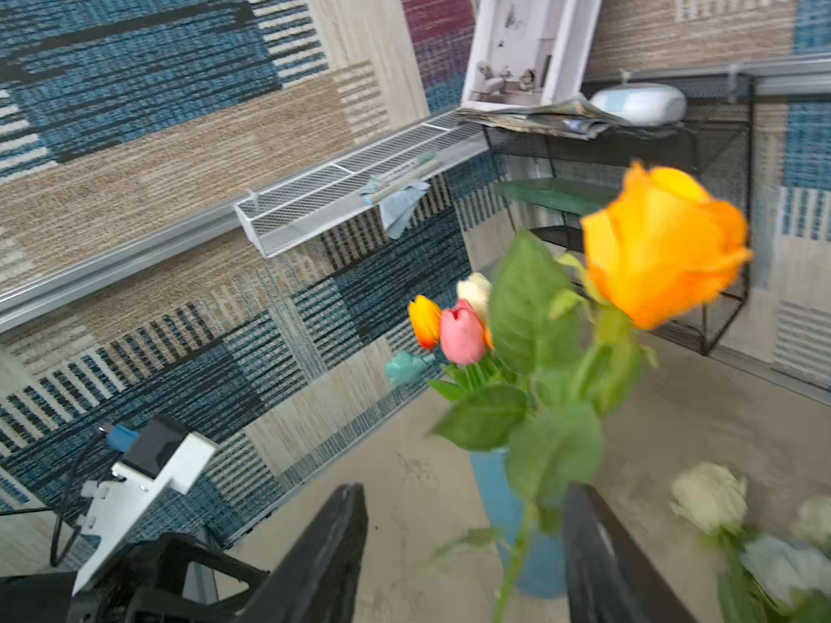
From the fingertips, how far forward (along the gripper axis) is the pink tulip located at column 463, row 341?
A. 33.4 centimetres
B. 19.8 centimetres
B. 19.8 centimetres
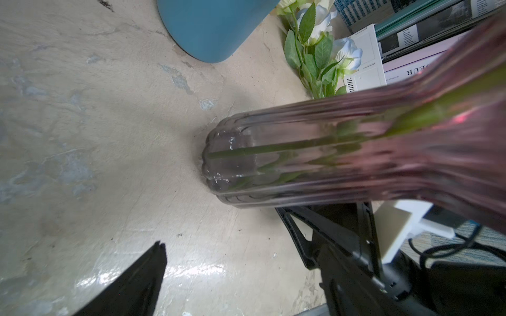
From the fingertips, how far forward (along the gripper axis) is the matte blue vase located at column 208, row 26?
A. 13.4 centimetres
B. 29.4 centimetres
A. 13.4 centimetres
